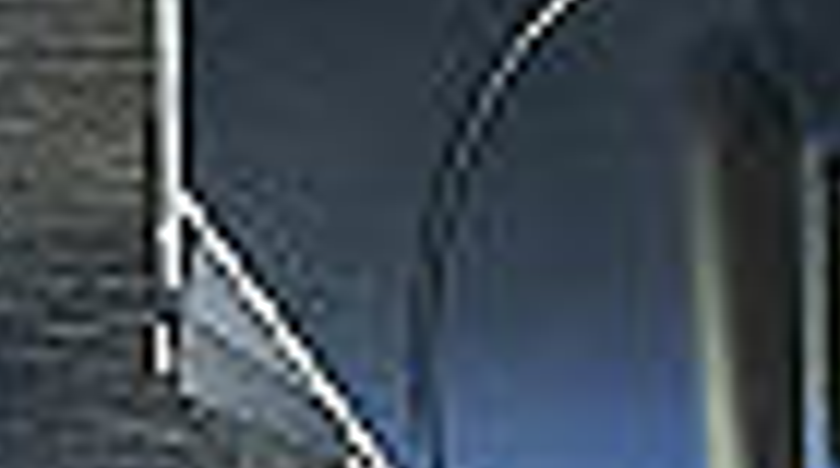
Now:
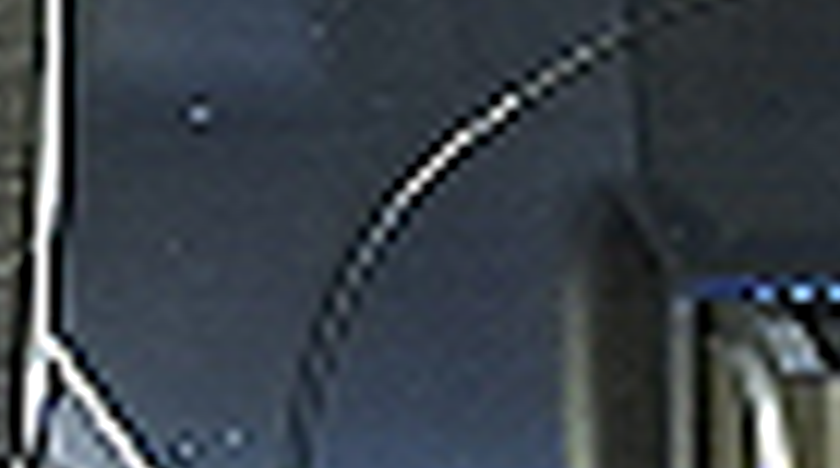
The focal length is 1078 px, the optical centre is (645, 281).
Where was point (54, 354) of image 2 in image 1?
[186, 209]
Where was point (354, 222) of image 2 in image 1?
[473, 71]
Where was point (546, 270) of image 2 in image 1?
[670, 119]
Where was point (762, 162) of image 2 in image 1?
out of view
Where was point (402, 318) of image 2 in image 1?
[524, 170]
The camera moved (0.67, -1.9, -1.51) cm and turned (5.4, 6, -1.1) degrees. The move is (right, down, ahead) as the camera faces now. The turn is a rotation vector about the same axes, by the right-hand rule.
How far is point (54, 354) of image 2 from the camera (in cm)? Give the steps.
In image 1: (186, 209)
Lens distortion: small
With the camera's turn undone = (186, 209) rotated by (-5.4, -6, 1.1) degrees = (48, 299)
Disparity in y = 299 − 354 = -55 px
Pixels from centre = 299 − 281 = 18 px
Depth = (focal length × move down − pixels from centre × move ahead) ÷ disparity = (1078 × (-1.9) − 18 × (-1.51)) ÷ (-55) = (-2048.2 − (-27.18)) ÷ (-55) = -2021.02 ÷ (-55) = 36.7 cm
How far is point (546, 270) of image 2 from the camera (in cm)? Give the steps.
In image 1: (670, 119)
Lens distortion: small
With the camera's turn undone = (670, 119) rotated by (-5.4, -6, 1.1) degrees = (559, 221)
Disparity in y = 221 − 270 = -49 px
Pixels from centre = 221 − 281 = -60 px
Depth = (focal length × move down − pixels from centre × move ahead) ÷ disparity = (1078 × (-1.9) − (-60) × (-1.51)) ÷ (-49) = (-2048.2 − 90.6) ÷ (-49) = -2138.8 ÷ (-49) = 43.6 cm
